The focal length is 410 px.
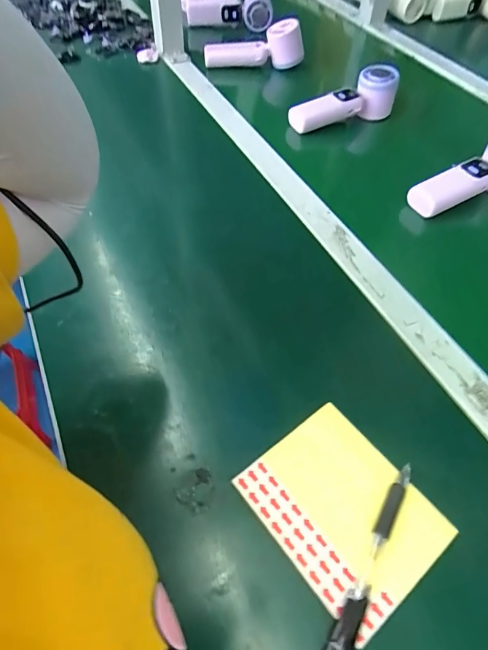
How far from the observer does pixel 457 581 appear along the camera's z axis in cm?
50.6

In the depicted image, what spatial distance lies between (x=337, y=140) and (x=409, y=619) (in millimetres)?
673

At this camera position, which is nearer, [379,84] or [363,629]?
[363,629]

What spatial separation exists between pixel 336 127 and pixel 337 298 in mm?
322

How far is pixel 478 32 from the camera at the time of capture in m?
0.89

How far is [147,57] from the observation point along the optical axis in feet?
2.33

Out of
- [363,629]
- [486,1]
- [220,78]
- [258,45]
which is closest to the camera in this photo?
[363,629]

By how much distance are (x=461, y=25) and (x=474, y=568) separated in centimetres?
102.8

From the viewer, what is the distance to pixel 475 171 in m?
0.48

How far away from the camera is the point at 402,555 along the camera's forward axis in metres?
0.27

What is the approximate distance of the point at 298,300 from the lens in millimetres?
882

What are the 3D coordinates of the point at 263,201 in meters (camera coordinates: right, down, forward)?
(0.035, -0.223, 0.737)

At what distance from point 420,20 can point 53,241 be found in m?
0.97

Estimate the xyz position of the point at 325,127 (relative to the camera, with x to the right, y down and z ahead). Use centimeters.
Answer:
(11.9, -28.9, 59.6)

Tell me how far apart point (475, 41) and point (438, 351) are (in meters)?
0.91

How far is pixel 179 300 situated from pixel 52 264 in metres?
0.82

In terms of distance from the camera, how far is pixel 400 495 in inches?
11.32

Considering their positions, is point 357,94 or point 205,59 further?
point 205,59

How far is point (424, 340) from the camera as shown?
37.2 cm

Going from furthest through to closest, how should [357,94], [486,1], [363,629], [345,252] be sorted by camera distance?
[486,1] > [357,94] > [345,252] > [363,629]

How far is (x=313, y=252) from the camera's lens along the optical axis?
0.80 metres

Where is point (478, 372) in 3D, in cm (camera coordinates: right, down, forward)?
(20.4, 4.1, 35.5)

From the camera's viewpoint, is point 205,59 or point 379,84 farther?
point 205,59
